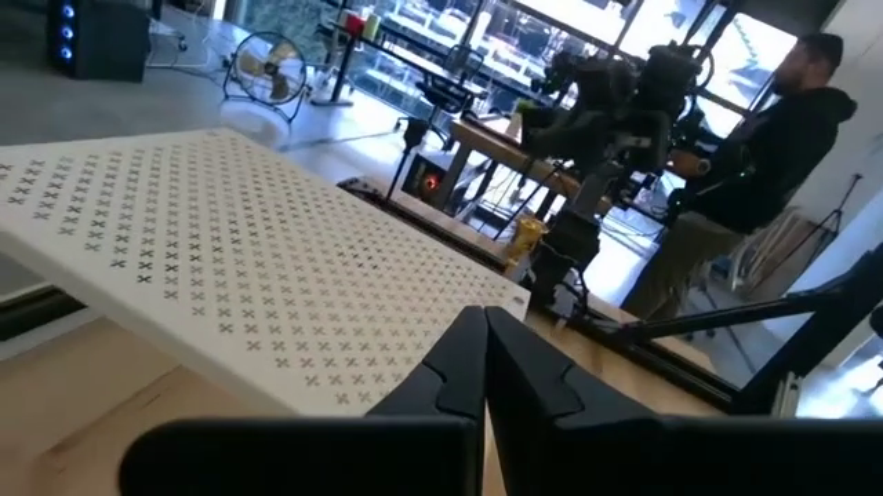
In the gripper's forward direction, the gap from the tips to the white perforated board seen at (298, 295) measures 0.140 m.
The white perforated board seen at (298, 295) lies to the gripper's left.
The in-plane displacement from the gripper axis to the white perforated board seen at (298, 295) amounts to 0.096 m to the left and 0.057 m down.
